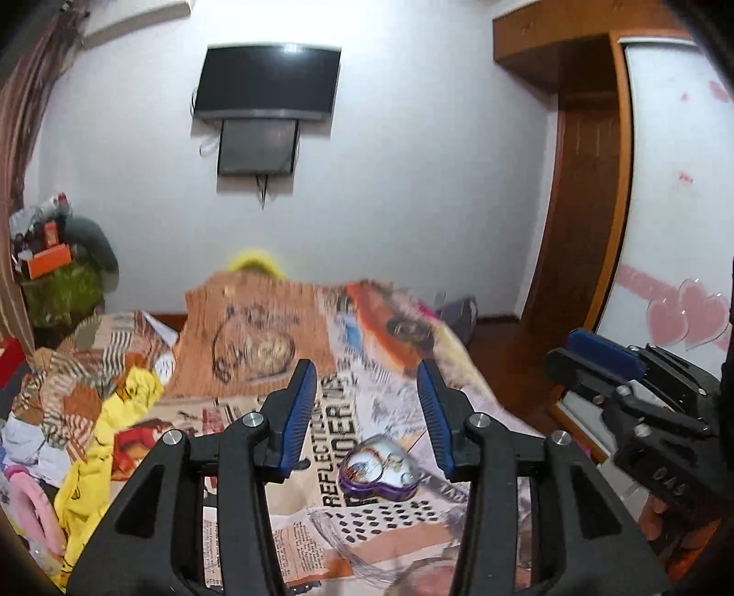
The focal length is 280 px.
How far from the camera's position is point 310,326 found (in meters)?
0.738

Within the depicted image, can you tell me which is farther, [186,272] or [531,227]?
[531,227]

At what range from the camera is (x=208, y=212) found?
1276 millimetres

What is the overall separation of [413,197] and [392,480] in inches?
60.85

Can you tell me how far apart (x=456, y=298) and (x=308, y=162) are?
1362mm

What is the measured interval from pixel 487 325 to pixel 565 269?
2.610 feet

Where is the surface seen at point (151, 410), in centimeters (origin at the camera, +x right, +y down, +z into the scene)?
(-42.7, 22.6, 39.9)

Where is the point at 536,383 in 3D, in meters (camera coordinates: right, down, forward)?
(1.058, 0.548, 1.476)

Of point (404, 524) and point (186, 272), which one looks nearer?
point (404, 524)

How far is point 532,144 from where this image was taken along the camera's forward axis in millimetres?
1670

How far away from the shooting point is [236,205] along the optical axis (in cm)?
131.4

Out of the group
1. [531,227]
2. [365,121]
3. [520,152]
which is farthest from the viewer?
[531,227]

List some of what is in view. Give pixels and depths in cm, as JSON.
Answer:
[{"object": "patterned bedspread", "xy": [367, 340], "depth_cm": 77.6}, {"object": "television", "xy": [268, 80], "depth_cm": 103.5}, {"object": "wooden wardrobe", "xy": [592, 184], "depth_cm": 138.5}, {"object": "heart-shaped tin box", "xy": [380, 472], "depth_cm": 31.0}]

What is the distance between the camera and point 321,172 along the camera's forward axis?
138.2cm

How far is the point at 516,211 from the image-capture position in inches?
72.86

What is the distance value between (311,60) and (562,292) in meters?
2.202

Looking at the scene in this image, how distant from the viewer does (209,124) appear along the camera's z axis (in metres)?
1.090

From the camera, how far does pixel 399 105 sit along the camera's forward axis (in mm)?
1339
